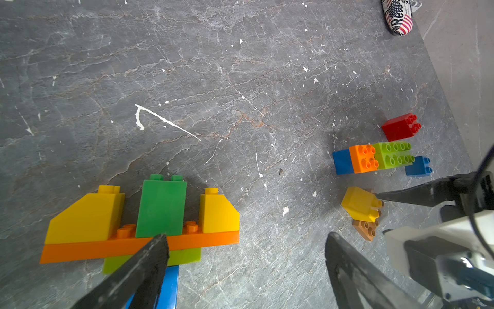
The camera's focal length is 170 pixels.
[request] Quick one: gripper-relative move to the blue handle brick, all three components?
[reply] 53 mm left, 49 mm down, 7 mm forward
